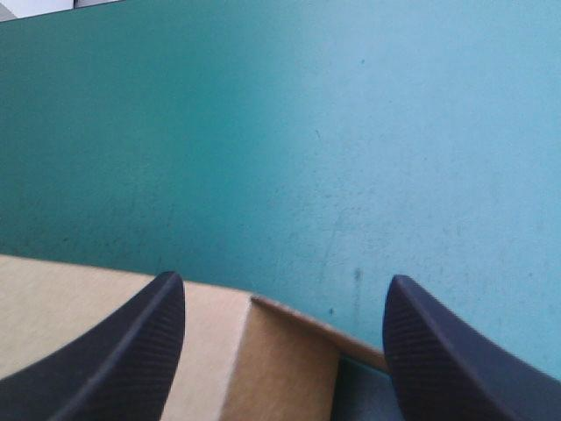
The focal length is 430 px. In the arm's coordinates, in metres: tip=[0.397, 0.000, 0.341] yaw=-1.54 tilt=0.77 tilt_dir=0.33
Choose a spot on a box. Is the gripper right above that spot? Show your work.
Box: at (258, 360)
Where the gripper would land: (366, 339)
Error right in the picture ≈ -0.042 m
Error up in the picture ≈ -0.016 m
Picture right, in the arm's axes = (cos(yaw), sin(yaw)) = (cos(-1.54), sin(-1.54)) = (0.031, -1.000)
Picture up, in the arm's axes = (-sin(yaw), cos(yaw)) = (1.000, 0.031)
Move = error right × picture right + error up × picture up = -0.042 × (0.031, -1.000) + (-0.016) × (1.000, 0.031) = (-0.017, 0.042) m
Goal = tip + move = (0.397, 0.000) + (-0.017, 0.042) = (0.380, 0.042) m
Distance to move = √((-0.017)² + 0.042²) = 0.045 m
Lined up (within 0.02 m)? 0.045 ≥ 0.02, so no
